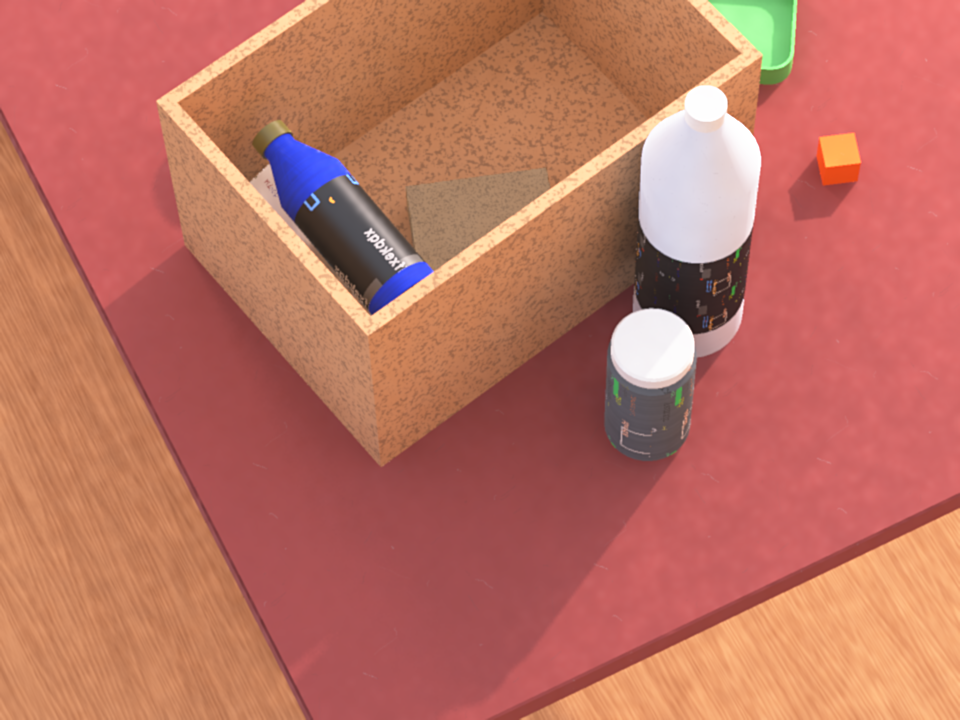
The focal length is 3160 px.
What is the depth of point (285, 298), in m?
2.418
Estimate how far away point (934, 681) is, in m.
3.328
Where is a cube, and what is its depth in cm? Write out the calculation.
Pixel: (838, 159)
Edge pixels: (835, 135), (841, 182)
Size in pixels = √((841 − 835)² + (182 − 135)²) = 47 px
Real size ≈ 3.9 cm
Distance = focal length × real size ÷ size in pixels = 3160 × 3.9 ÷ 47 = 262.2 cm
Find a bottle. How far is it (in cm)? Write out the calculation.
Pixel: (697, 218)
Edge pixels: (638, 213), (752, 227)
Size in pixels = √((752 − 638)² + (227 − 213)²) = 115 px
Real size ≈ 8.6 cm
Distance = focal length × real size ÷ size in pixels = 3160 × 8.6 ÷ 115 = 236.3 cm
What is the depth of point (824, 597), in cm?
337.4
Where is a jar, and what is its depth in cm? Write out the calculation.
Pixel: (649, 384)
Edge pixels: (606, 382), (693, 387)
Size in pixels = √((693 − 606)² + (387 − 382)²) = 87 px
Real size ≈ 6.7 cm
Distance = focal length × real size ÷ size in pixels = 3160 × 6.7 ÷ 87 = 243.4 cm
